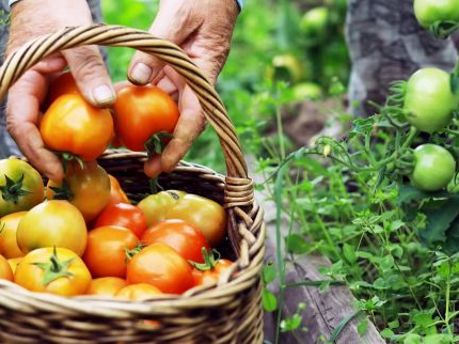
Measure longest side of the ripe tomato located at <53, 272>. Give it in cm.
6.4 cm
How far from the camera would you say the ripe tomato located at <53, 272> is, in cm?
108.5 cm
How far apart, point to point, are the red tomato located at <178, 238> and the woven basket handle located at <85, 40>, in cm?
20.8 cm
